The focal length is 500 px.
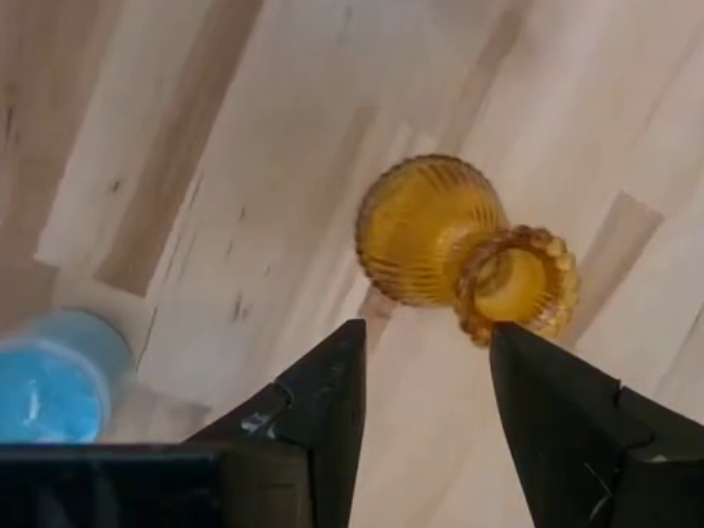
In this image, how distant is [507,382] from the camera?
0.090 metres

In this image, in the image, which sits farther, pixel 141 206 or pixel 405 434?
pixel 405 434

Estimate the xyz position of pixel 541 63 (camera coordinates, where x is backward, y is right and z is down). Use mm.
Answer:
(-213, 84, -89)

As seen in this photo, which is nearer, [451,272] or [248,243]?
[451,272]

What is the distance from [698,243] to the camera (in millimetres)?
249

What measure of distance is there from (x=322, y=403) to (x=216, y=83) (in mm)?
164

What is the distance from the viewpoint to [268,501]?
46mm

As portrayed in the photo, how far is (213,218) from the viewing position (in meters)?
0.210

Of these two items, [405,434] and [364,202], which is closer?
[364,202]

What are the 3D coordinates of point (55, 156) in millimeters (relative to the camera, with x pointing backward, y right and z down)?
(-195, -113, -41)

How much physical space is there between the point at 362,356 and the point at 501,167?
0.516 ft

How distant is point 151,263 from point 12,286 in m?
0.053

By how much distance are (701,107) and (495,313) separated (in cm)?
18.3

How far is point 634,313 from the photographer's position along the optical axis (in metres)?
0.255

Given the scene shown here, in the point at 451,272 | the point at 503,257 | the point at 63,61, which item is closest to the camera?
the point at 503,257

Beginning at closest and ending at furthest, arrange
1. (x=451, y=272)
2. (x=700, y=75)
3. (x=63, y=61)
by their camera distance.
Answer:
(x=451, y=272) → (x=63, y=61) → (x=700, y=75)

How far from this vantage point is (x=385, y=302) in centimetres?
23.1

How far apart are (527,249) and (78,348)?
159 mm

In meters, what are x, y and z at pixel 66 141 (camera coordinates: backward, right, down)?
(-0.194, -0.108, -0.047)

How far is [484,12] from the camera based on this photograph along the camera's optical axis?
0.668 feet

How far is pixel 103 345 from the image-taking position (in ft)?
0.646

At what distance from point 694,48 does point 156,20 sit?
23.7cm

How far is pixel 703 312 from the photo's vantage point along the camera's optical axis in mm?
261
